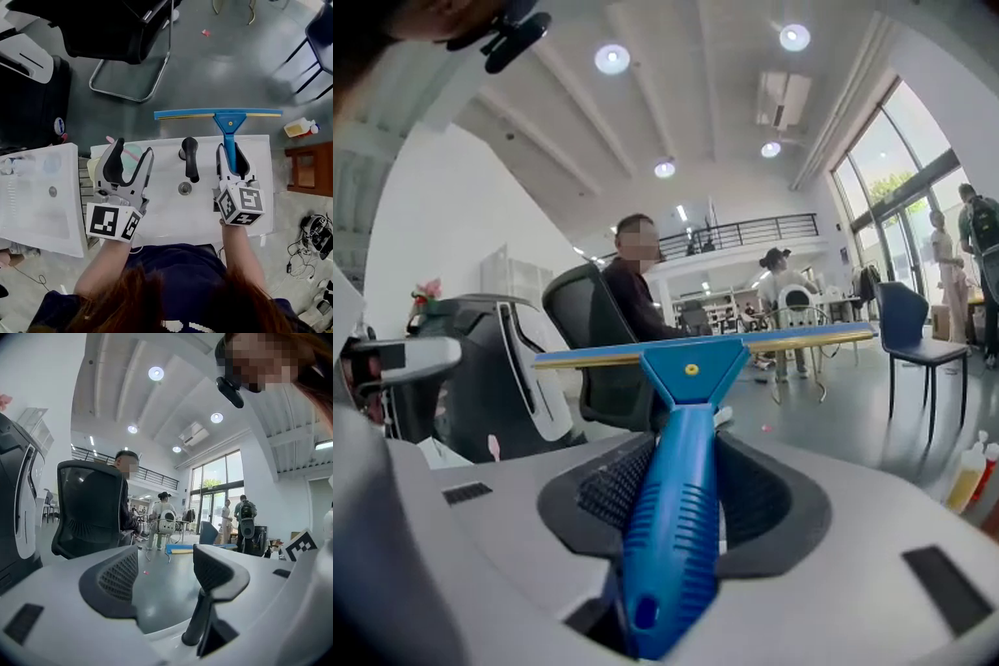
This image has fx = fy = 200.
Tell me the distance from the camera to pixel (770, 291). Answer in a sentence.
From the lens, pixel (770, 291) is about 152 cm away.
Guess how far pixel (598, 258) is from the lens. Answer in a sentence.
As far as I can tell, pixel (598, 258) is 708 cm from the camera.
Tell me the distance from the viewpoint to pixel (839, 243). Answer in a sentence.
Pixel (839, 243) sits 423 cm from the camera.
